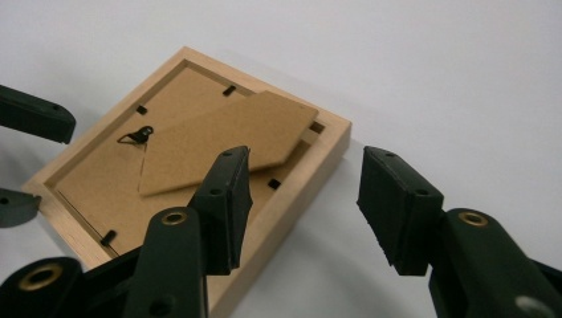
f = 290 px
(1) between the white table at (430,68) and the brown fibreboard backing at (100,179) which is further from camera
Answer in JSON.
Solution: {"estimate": "white table"}
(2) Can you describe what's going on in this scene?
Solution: A picture frame with a light wooden border lies face down on a pale surface, showing its brown backing, a loose-looking angled brown panel and small black fittings. Dark gripper fingers reach in from the left and the bottom of the view.
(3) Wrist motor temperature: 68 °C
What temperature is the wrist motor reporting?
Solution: 68 °C
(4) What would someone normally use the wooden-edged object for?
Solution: Displaying a picture or photo
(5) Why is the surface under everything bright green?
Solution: It isn't green; it's white or pale grey.
